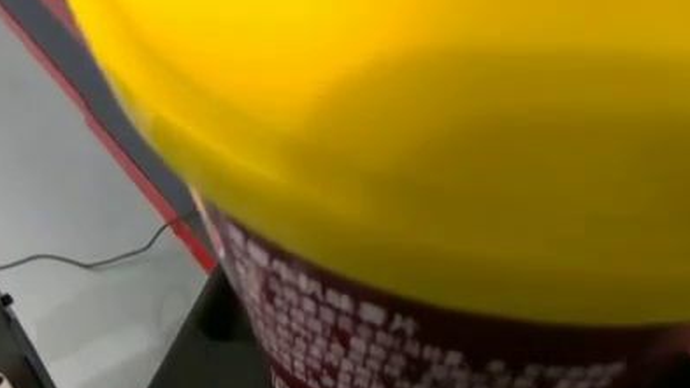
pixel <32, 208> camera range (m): 1.415
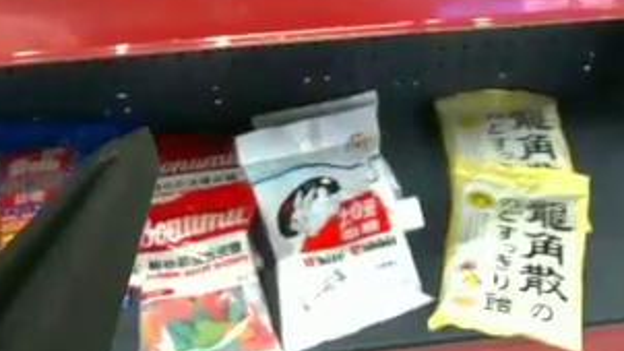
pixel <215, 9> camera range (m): 0.269
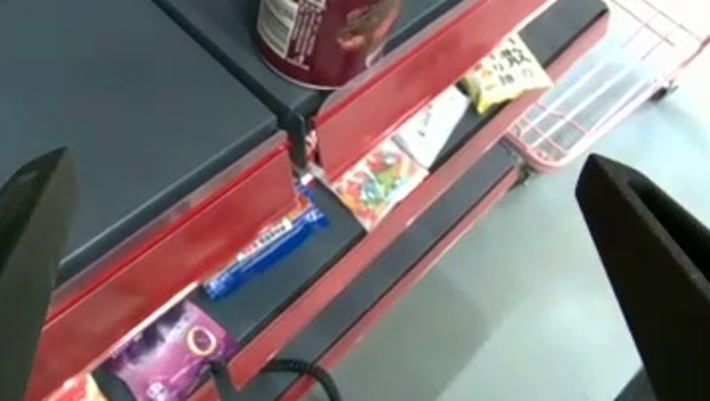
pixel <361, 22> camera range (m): 0.287
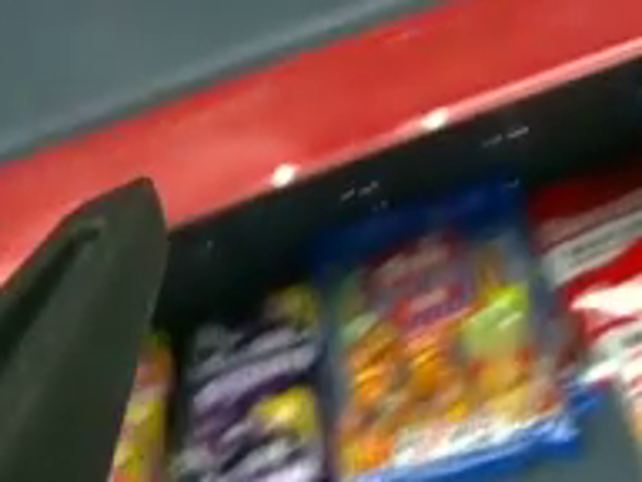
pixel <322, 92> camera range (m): 0.397
